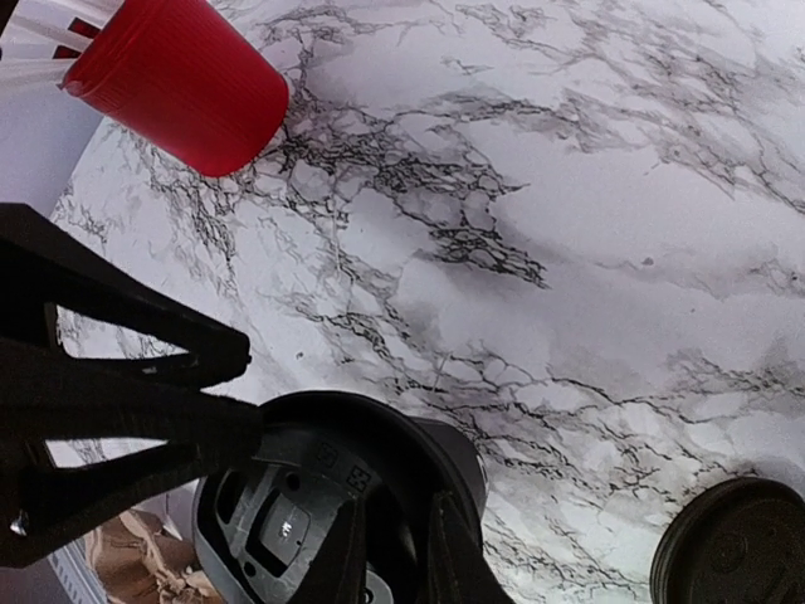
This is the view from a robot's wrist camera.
Coming at the black lid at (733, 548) from the side opposite the gripper: is that from the right or left in the image?
Answer:
right
To centre the glossy red cup in the photo, should the glossy red cup be slid left or right, as seen from the camera?
Answer:
right
If you faced the camera, which of your ears, right or left, would be nearer to the glossy red cup?
Answer:
right
